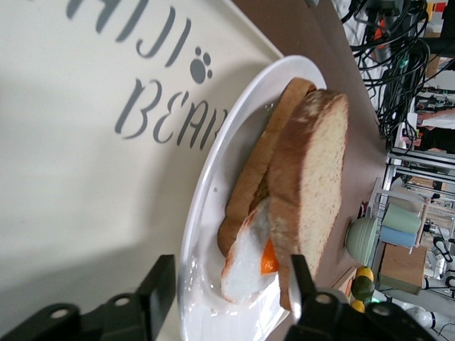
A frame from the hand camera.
(1) Determine the axial distance between the fingertips and the egg seen at 250,268.
Solution: 5 cm
(2) Give the horizontal offset in the image from the fingertips to the egg seen at 250,268.
Solution: right by 1 cm
(3) tcp to the plate seen at 209,317 along the approach axis, how far
Solution: 5 cm
(4) How far must the arm move sideways so the gripper is aligned with the plate seen at 209,317?
Solution: left by 2 cm
